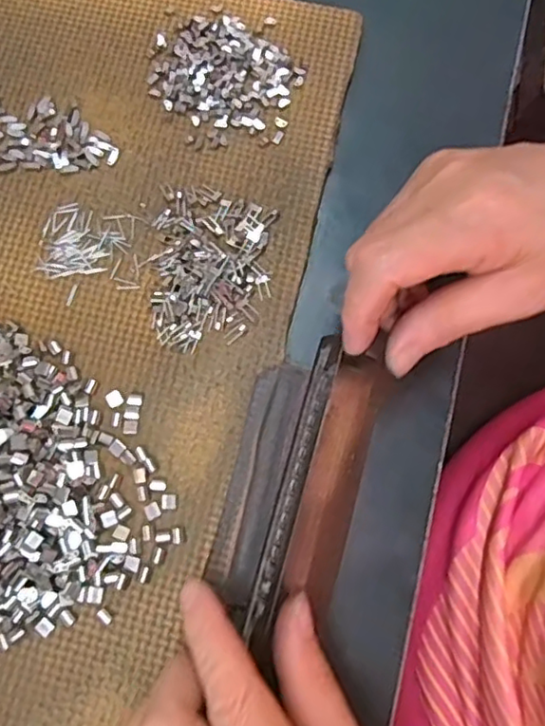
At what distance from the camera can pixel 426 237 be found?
226mm

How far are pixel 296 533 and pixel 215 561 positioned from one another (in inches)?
1.58

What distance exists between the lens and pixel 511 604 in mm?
318

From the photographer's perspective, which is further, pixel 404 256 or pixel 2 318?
pixel 2 318

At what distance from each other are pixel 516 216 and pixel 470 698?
0.810 ft

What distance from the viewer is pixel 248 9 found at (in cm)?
33.0

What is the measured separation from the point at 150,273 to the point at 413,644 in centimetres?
24.5

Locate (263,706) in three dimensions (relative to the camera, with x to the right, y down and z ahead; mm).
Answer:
(-4, 113, 215)

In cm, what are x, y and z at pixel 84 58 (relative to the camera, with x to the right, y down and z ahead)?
(-10.5, -17.0, 32.2)

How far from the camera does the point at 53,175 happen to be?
307 mm

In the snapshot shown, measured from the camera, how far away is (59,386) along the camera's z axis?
284mm

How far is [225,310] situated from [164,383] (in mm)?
46

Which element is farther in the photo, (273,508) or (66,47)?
(66,47)

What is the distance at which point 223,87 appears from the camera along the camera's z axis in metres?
0.317

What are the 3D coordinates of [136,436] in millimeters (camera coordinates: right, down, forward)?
(-64, 33, 285)

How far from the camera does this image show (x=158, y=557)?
10.75 inches

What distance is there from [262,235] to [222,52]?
0.108m

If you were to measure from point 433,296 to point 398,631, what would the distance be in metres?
0.146

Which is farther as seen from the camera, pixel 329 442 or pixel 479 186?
pixel 329 442

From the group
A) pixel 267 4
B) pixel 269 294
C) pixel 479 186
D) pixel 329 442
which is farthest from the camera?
pixel 267 4

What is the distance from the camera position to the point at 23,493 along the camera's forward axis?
265mm

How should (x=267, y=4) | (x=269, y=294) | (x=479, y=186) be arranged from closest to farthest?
(x=479, y=186), (x=269, y=294), (x=267, y=4)

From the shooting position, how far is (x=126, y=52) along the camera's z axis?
32.3 centimetres
